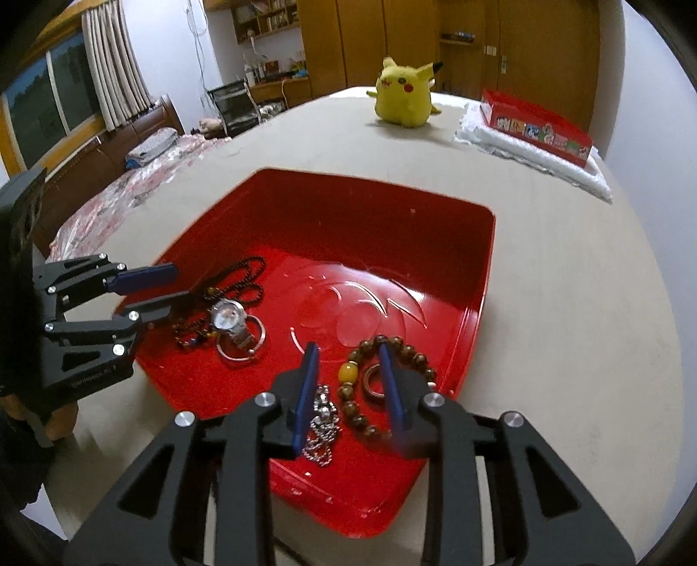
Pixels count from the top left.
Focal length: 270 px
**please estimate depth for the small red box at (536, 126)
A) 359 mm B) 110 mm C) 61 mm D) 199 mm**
A

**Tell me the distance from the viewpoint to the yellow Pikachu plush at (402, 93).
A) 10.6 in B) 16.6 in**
B

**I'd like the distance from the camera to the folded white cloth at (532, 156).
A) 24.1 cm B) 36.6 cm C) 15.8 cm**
B

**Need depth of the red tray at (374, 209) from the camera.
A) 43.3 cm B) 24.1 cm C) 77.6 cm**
B

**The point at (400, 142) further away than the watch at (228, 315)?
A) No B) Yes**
B

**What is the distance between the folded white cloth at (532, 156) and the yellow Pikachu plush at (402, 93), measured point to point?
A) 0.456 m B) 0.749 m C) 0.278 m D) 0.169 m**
C

